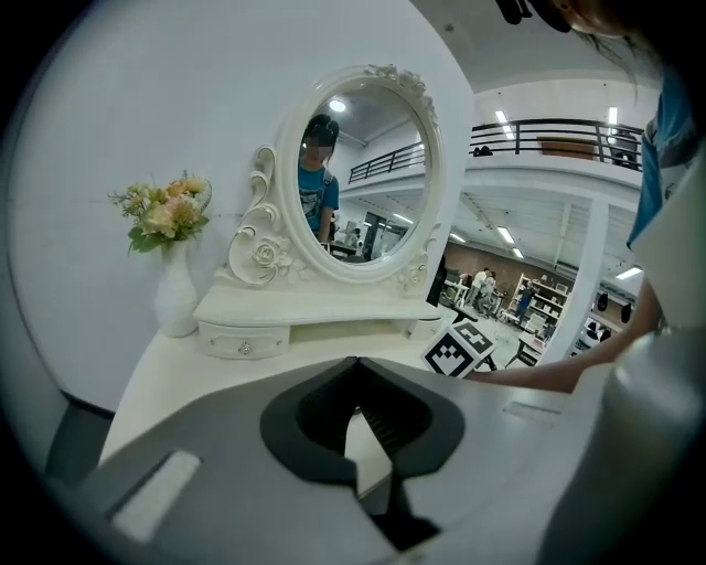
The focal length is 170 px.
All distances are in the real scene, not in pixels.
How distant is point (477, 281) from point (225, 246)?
519.2 cm

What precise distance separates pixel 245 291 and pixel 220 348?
0.476 ft

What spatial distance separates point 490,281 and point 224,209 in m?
5.419

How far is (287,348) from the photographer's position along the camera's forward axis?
0.331 m

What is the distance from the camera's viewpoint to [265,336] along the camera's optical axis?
0.284 metres

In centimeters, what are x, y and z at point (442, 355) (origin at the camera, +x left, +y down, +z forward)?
(-12.0, 10.4, 20.2)

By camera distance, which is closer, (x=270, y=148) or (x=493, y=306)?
(x=270, y=148)

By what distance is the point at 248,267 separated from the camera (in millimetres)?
344

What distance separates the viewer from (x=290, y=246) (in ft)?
1.241

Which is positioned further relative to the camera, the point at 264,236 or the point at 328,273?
the point at 328,273

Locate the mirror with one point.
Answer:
(370,188)

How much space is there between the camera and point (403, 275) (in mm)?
594

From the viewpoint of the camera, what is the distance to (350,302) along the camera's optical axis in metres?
0.469

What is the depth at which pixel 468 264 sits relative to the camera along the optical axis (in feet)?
13.584

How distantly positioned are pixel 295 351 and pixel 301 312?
9.4 centimetres

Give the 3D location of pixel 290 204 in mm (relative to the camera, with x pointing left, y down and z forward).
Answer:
(143, -168, 336)

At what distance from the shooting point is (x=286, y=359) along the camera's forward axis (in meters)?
0.318

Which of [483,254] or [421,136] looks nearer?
[421,136]
